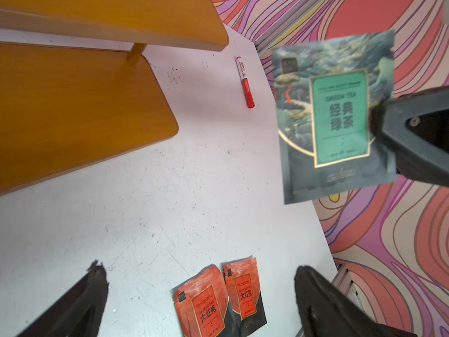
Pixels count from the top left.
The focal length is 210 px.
**Question:** The green label at 339,91: nearer than 0.06m to the end effector's fingertips? Write 1 for yes and 0 for no.
**Answer:** 0

